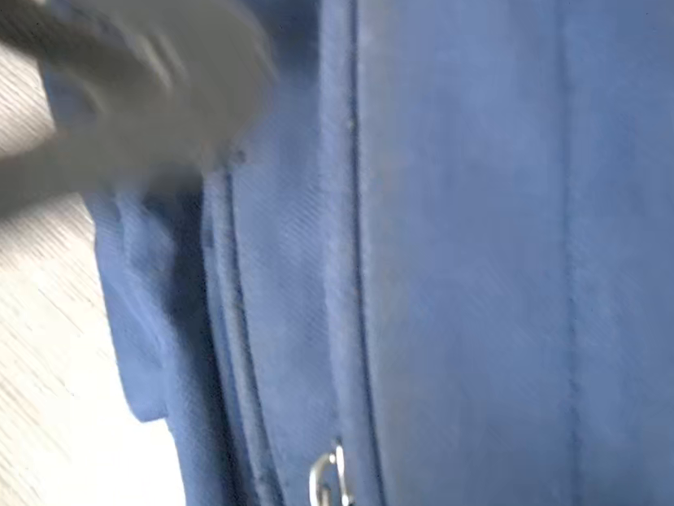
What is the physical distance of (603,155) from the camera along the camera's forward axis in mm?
67

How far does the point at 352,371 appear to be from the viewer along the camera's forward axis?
77mm

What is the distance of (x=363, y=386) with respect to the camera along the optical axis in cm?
7.7

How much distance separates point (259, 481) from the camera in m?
0.110

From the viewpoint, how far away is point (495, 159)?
2.70 inches

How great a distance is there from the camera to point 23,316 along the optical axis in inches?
8.15

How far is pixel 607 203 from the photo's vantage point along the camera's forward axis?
6.7cm

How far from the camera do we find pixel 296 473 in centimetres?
9.9

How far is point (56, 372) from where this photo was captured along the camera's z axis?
0.202 meters
